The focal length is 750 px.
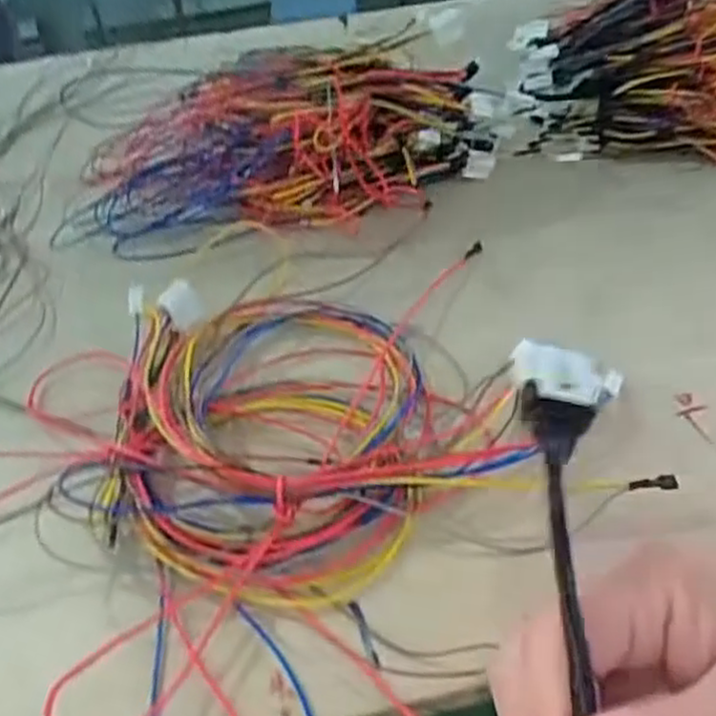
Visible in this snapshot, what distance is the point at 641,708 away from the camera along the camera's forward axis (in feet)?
0.58

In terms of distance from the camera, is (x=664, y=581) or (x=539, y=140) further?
(x=539, y=140)

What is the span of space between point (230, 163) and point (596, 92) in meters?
0.37

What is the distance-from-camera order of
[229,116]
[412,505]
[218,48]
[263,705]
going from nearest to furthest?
[263,705]
[412,505]
[229,116]
[218,48]

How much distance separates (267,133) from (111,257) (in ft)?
0.57

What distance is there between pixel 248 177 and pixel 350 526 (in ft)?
1.31

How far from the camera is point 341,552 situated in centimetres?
37.0

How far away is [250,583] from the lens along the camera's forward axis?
0.36 m

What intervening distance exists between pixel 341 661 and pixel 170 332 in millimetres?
284

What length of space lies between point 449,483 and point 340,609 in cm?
8.3

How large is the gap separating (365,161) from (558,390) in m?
0.50

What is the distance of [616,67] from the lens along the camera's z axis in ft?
2.46

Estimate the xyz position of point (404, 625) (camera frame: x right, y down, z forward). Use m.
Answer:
(0.021, 0.122, 0.338)

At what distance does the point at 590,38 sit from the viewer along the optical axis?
0.75 m

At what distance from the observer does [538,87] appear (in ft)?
2.42

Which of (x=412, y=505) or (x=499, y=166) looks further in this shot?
(x=499, y=166)

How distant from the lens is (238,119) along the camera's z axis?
66.9 centimetres

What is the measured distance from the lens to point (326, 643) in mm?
336

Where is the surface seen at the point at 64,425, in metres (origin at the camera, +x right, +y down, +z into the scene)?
(-0.185, 0.042, 0.469)

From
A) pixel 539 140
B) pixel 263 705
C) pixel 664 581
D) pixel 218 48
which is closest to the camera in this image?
pixel 664 581

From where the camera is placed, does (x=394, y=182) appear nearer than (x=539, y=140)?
Yes

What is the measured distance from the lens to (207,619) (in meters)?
0.35

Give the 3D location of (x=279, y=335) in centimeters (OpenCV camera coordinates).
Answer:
(-5.5, -1.6, 52.4)
